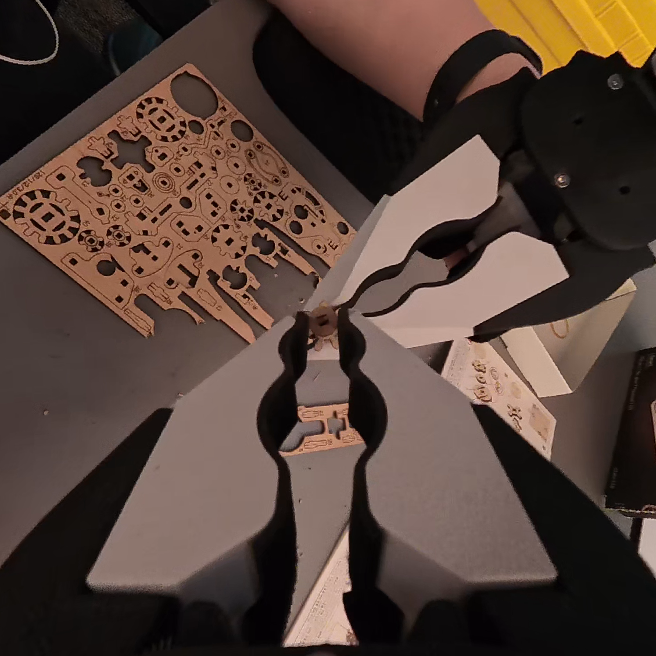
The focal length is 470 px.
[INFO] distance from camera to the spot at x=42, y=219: 25.0 centimeters
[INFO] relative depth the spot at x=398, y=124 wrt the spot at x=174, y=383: 12.5 centimeters
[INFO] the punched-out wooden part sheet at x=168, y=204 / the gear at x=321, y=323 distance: 17.5 centimeters
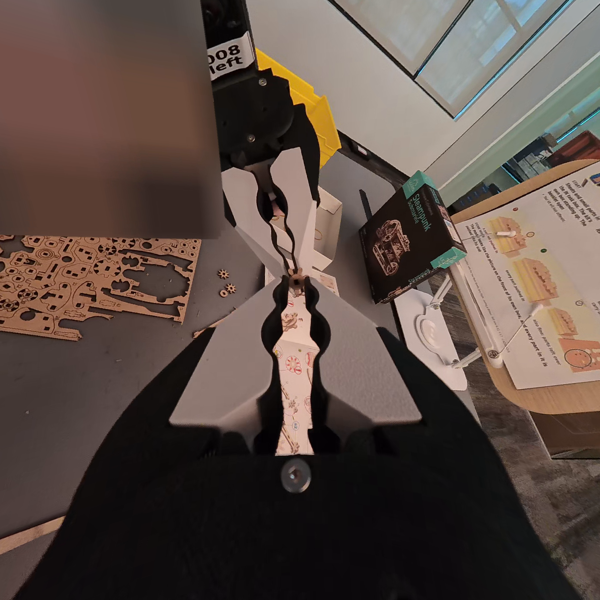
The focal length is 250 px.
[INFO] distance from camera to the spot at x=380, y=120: 271.3 centimeters
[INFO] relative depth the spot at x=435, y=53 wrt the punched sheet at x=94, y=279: 205.9 centimeters
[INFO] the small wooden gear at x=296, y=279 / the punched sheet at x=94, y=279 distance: 23.2 centimeters
